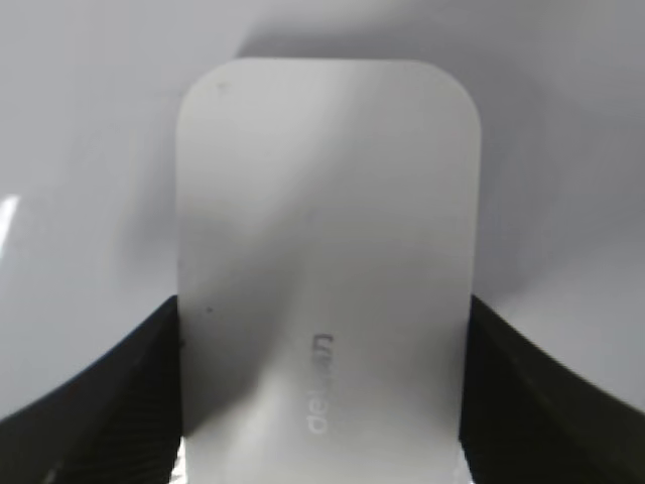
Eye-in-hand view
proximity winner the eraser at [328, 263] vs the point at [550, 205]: The eraser at [328, 263]
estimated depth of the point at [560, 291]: 135 mm
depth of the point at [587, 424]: 67 mm
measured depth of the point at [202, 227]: 99 mm
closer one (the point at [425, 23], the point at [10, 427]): The point at [10, 427]
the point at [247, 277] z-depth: 99 mm
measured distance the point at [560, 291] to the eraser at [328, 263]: 74 mm
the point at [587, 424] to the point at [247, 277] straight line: 62 mm
